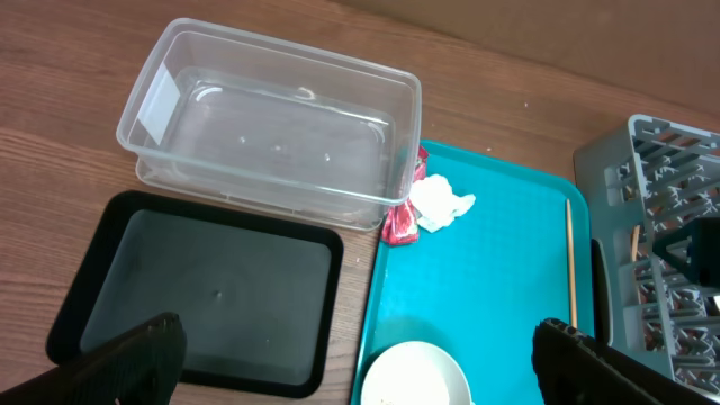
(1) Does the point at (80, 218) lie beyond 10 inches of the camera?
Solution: Yes.
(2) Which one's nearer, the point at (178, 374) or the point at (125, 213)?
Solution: The nearer to the camera, of the point at (178, 374) and the point at (125, 213), is the point at (178, 374).
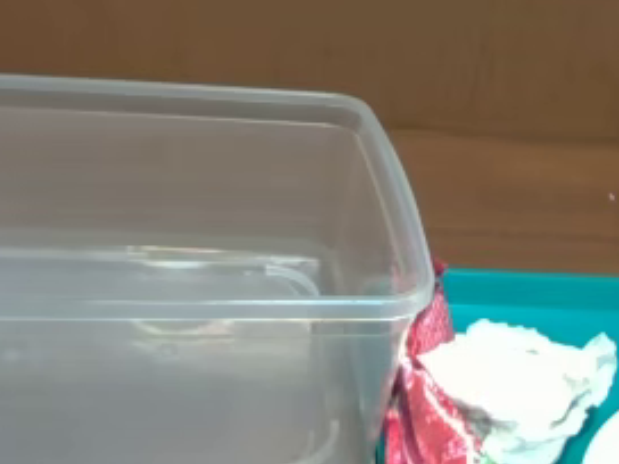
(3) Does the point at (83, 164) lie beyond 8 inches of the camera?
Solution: Yes.
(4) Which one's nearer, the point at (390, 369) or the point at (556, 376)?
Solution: The nearer to the camera, of the point at (390, 369) and the point at (556, 376), is the point at (390, 369).
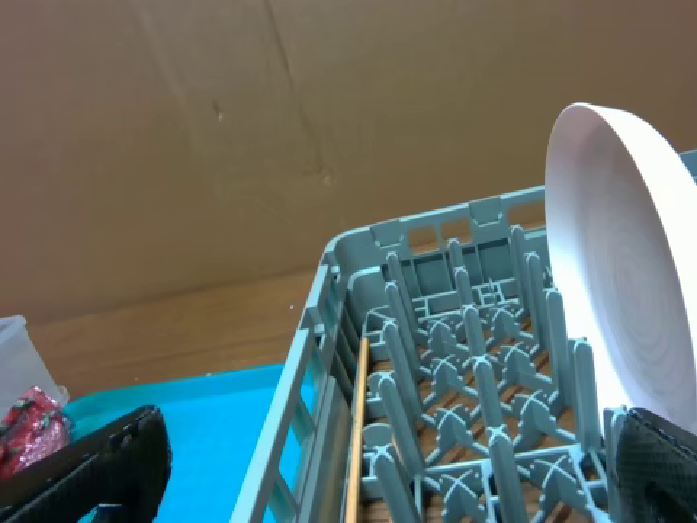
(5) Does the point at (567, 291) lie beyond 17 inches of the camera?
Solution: No.
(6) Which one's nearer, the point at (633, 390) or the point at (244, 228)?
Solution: The nearer to the camera, of the point at (633, 390) and the point at (244, 228), is the point at (633, 390).
